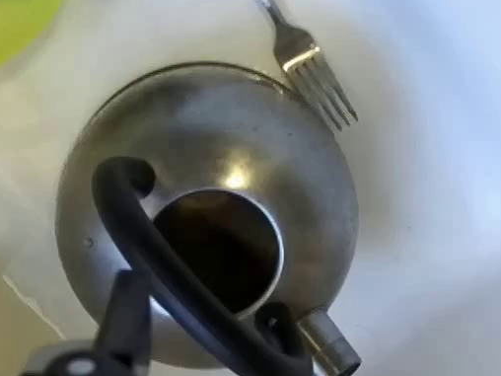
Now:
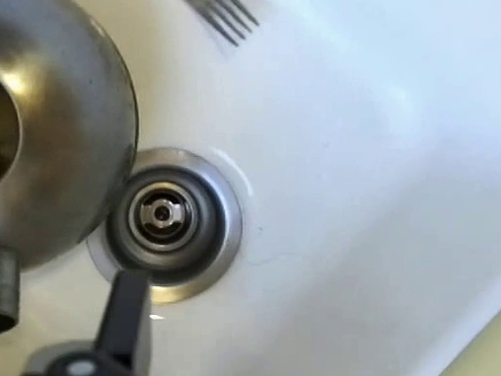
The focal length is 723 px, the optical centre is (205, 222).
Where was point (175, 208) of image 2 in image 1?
hidden
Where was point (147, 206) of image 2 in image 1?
hidden
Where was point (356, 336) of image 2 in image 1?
out of view
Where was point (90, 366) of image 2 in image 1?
on the gripper
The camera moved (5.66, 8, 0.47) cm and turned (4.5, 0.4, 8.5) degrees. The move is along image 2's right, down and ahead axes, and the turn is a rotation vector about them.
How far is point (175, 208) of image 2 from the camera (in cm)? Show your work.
In image 1: hidden, so can't triangulate
Depth by eye ≈ 49.5 cm
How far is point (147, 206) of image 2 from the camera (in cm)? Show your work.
In image 1: hidden, so can't triangulate
Depth by eye ≈ 49.3 cm
